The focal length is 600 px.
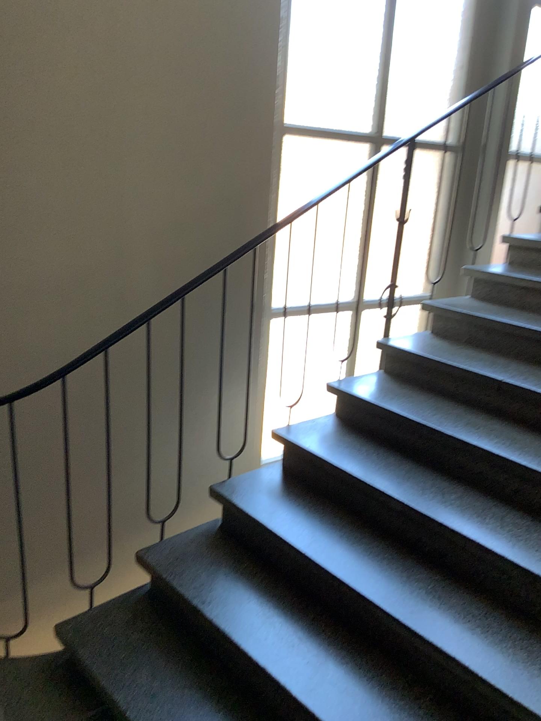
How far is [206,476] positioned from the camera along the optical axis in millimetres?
2785

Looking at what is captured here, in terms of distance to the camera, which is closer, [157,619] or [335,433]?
[157,619]

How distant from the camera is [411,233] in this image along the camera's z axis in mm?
3451

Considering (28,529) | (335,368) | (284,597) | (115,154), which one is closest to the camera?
(284,597)

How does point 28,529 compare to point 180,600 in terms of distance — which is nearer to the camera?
point 180,600

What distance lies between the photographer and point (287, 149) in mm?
2873

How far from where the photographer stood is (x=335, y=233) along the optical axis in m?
2.91

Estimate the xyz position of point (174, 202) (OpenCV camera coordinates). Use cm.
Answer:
(-37, -58, 233)

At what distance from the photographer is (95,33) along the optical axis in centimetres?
200

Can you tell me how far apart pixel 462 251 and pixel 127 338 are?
2.20 metres

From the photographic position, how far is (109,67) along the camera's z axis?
2053 millimetres

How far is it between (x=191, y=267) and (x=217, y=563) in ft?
3.78

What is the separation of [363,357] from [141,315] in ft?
4.82

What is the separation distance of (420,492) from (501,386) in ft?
1.94

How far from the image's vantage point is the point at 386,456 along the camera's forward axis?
2.38m

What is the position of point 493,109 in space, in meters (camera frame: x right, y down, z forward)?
(1.26, -1.37, 3.37)

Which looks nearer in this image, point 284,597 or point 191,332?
point 284,597

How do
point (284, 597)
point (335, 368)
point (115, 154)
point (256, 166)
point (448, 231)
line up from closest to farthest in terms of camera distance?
point (284, 597), point (115, 154), point (256, 166), point (335, 368), point (448, 231)

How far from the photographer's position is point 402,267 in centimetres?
346

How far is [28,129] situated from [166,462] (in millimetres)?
1440

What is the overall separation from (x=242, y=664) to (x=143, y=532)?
98 centimetres

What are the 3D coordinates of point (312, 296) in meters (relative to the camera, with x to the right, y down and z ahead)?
(0.22, -0.29, 3.07)

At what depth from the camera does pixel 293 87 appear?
2854mm
